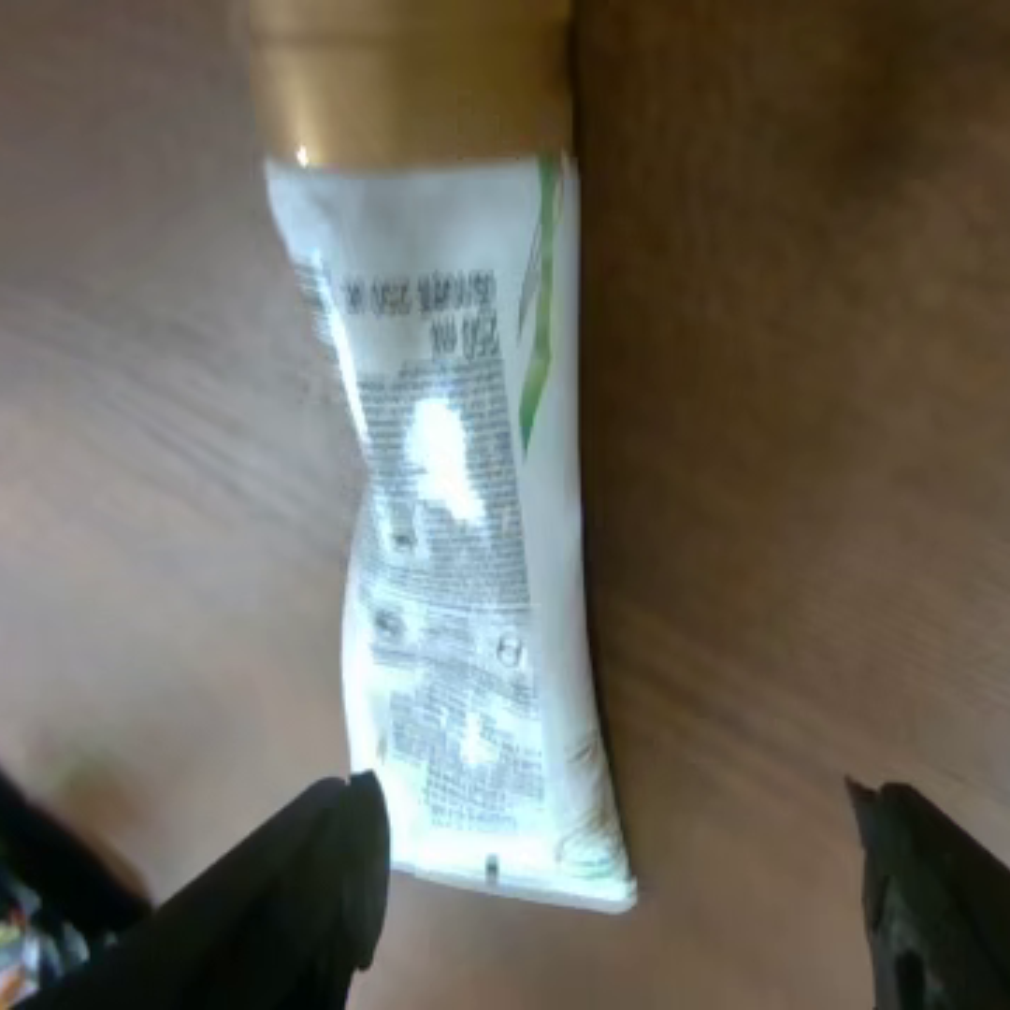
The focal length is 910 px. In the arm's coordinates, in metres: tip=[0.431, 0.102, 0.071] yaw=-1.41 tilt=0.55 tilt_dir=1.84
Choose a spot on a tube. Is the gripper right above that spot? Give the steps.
Tube: pixel (413, 88)
Where the gripper would land: (846, 523)
Error right in the image: about -0.056 m
Error up in the image: about 0.068 m
Image right, in the arm's axes = (cos(yaw), sin(yaw)) = (cos(-1.41), sin(-1.41)) = (0.160, -0.987)
Image up, in the arm's axes = (-sin(yaw), cos(yaw)) = (0.987, 0.160)
Move = error right * image right + error up * image up = -0.056 * (0.160, -0.987) + 0.068 * (0.987, 0.160) = (0.058, 0.066) m
Target = tip + move = (0.431, 0.102) + (0.058, 0.066) = (0.489, 0.168) m
Length of the move = sqrt(0.058^2 + 0.066^2) = 0.088 m
Lined up (within 0.02 m)? 0.088 >= 0.02, so no
